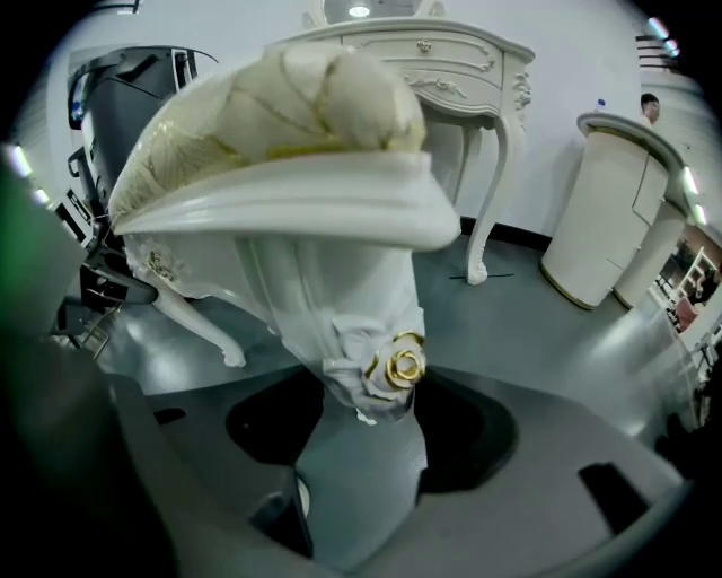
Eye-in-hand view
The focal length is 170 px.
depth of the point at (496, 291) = 20.8in
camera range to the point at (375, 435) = 10.5in
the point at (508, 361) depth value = 14.1in
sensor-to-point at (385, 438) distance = 10.3in
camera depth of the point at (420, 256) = 26.6in
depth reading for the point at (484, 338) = 16.3in
